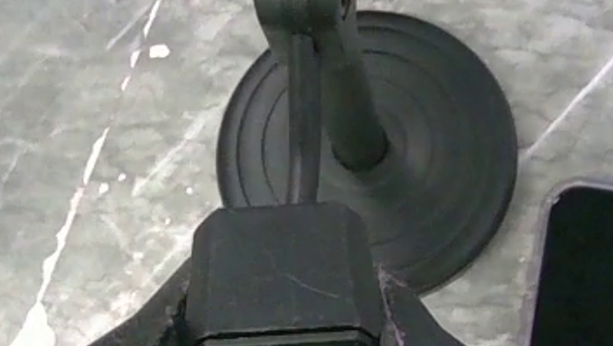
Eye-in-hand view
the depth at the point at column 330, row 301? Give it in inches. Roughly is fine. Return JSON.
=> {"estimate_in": 4}
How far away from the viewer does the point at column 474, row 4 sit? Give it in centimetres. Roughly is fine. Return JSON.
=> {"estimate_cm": 30}
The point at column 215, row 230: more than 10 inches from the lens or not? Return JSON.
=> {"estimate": false}
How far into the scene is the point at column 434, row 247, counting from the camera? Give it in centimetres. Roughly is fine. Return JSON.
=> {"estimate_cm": 27}
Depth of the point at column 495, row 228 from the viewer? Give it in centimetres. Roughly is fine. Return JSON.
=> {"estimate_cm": 27}
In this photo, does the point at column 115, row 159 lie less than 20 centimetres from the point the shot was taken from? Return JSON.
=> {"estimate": false}
